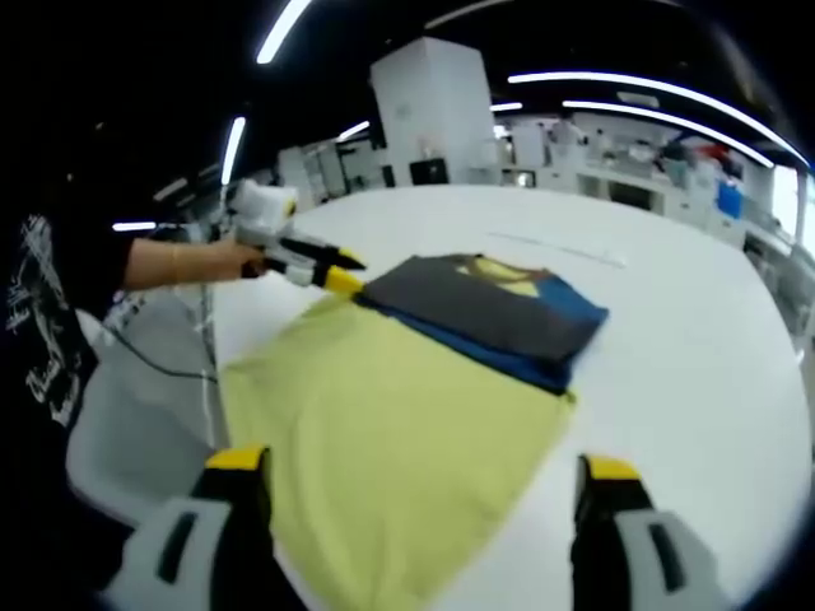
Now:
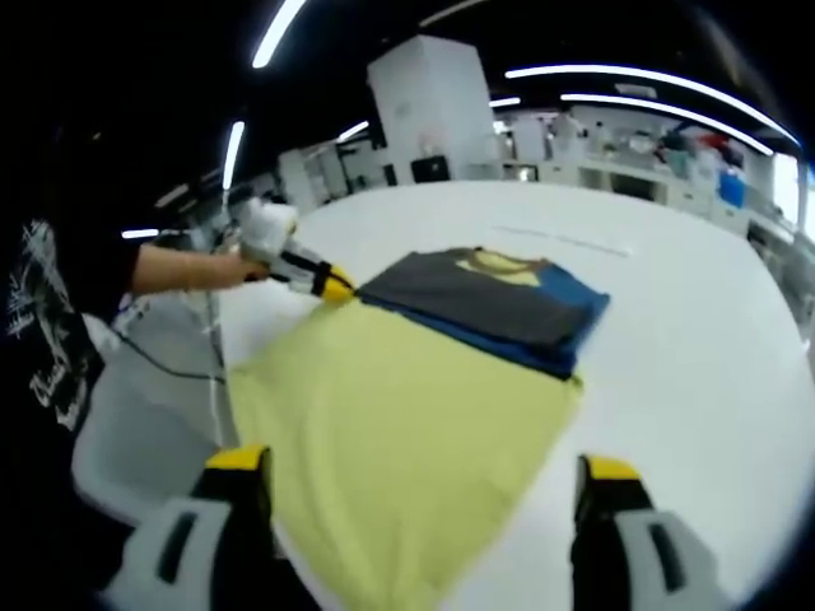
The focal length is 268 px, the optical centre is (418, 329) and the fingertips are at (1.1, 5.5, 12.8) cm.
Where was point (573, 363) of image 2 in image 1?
[568, 379]
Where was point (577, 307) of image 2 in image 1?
[575, 320]
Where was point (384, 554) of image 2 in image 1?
[369, 561]
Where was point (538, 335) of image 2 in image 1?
[534, 348]
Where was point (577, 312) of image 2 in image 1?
[575, 326]
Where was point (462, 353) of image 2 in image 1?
[458, 362]
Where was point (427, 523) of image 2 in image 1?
[412, 532]
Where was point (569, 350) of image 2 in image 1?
[565, 365]
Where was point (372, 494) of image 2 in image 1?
[359, 500]
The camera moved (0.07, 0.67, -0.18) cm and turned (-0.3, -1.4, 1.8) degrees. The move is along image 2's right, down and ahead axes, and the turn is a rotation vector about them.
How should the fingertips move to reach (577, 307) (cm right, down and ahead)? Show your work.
Same point in image 1: (575, 320)
Lens distortion: too large to triangulate
Estimated depth ~ 26.1 cm
Right of the camera ~ 17.8 cm
Down from the camera ~ -2.5 cm
Offset = (right, down, depth) - fingertips = (17.8, -2.5, 26.1) - (1.1, 5.5, 12.8) = (16.7, -8.0, 13.3) cm
Would the fingertips close on that exact spot? no
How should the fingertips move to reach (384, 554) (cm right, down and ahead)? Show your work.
Same point in image 1: (369, 561)
Lens distortion: too large to triangulate
Estimated depth ~ 12.3 cm
Right of the camera ~ -2.1 cm
Down from the camera ~ 14.2 cm
Offset = (right, down, depth) - fingertips = (-2.1, 14.2, 12.3) - (1.1, 5.5, 12.8) = (-3.2, 8.7, -0.5) cm
Would the fingertips close on that exact spot? no
